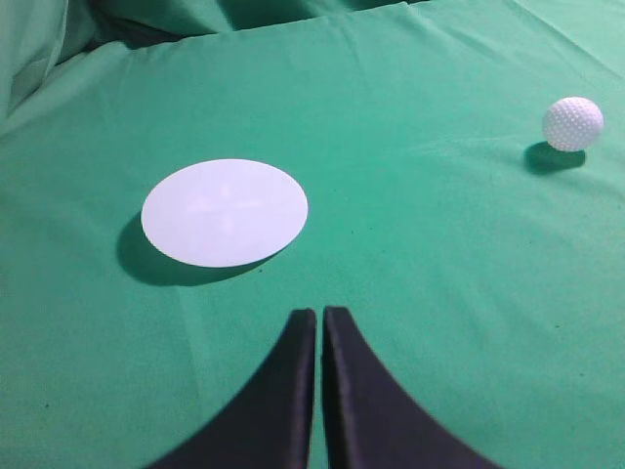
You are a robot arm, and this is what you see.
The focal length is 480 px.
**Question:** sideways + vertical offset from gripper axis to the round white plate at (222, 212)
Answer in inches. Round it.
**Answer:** left 3 in, down 2 in

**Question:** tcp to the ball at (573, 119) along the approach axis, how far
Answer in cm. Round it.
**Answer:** 24 cm

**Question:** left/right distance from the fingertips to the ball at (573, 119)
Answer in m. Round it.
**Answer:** right 0.18 m

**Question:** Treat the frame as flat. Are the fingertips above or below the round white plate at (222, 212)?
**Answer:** below

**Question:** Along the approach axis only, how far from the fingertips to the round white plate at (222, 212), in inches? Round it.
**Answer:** 9 in

